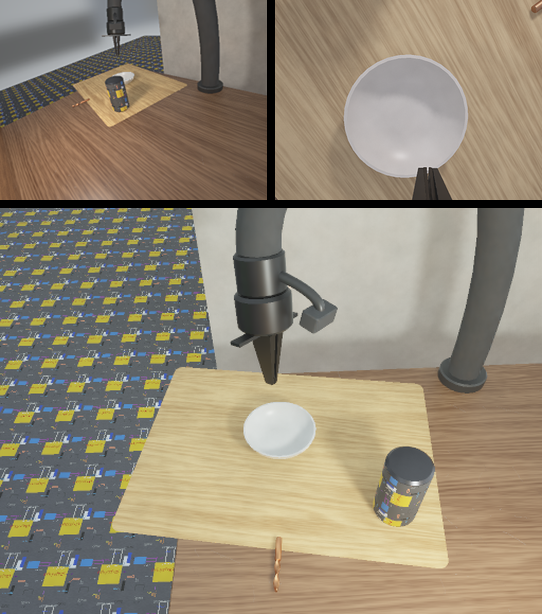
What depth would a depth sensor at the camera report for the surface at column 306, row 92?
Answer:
Around 24.1 cm
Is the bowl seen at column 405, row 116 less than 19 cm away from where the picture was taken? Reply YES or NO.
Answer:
NO
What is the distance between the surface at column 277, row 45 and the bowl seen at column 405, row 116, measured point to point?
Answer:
Around 15.1 cm
